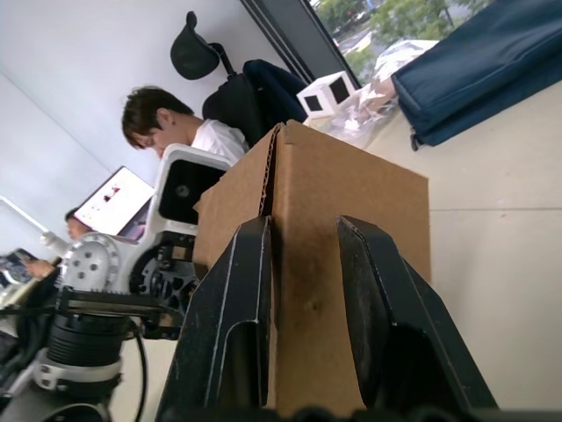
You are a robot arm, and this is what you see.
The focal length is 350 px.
Camera distance of the spot at pixel column 371, row 140?
Options: 0.567 m | 0.181 m | 0.320 m | 0.102 m
0.567 m
Determine whether the spot at pixel column 500, row 124 is located at a distance greater than 0.5 m from the camera.
Options: No | Yes
No
Can you tell me which is farther away, the spot at pixel column 478, row 248 or the spot at pixel column 536, row 113?
Options: the spot at pixel column 536, row 113 | the spot at pixel column 478, row 248
the spot at pixel column 536, row 113
the depth at the spot at pixel column 410, row 243?
Options: 0.061 m | 0.284 m | 0.614 m | 0.132 m
0.132 m
How far off is the spot at pixel column 273, row 327 from whoever took this picture?
Options: 0.090 m | 0.850 m | 0.190 m | 0.402 m
0.090 m
Say how far the spot at pixel column 478, row 248 is from the spot at pixel column 500, row 124.
Options: 0.045 m | 0.176 m | 0.089 m | 0.023 m
0.176 m
How far are the spot at pixel column 273, row 327 and the spot at pixel column 334, row 272 from each other?
Options: 0.024 m | 0.037 m | 0.056 m
0.024 m
